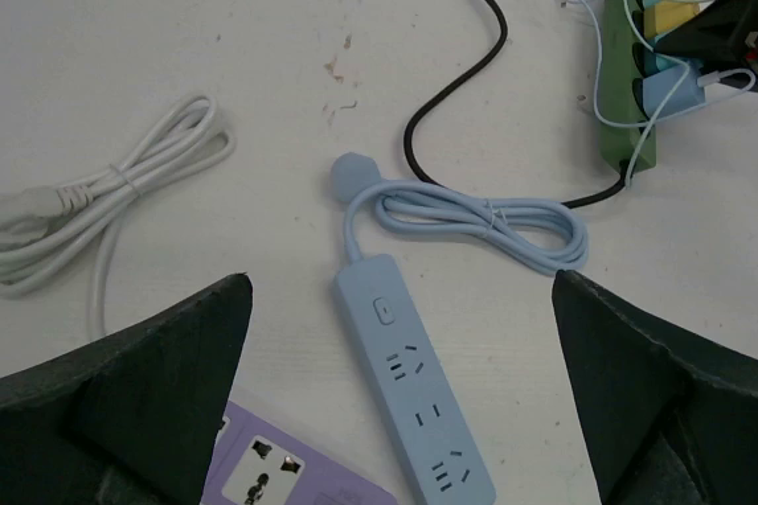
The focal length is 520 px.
From the camera's view, which side of the light blue strip located at (412, 402) faces away from the purple strip located at (285, 488), left or right, so a sideways reach there won't hit the purple strip located at (285, 488)?
A: right B: left
A: right
Excluding the object nearer the left edge of the view, which one remains, the purple strip located at (285, 488) or the light blue strip located at (412, 402)?
A: the purple strip B: the light blue strip
B: the light blue strip
